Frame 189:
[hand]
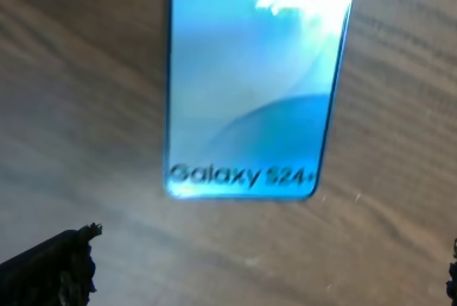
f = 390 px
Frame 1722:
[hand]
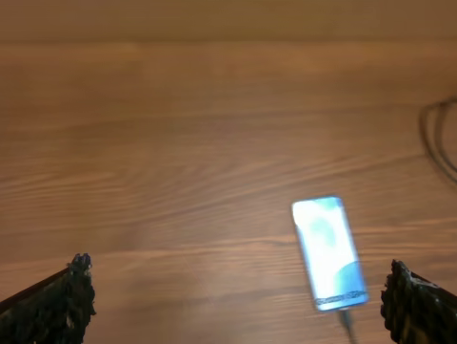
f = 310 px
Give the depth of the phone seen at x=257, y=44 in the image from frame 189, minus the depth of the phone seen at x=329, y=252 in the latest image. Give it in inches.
-11.5 in
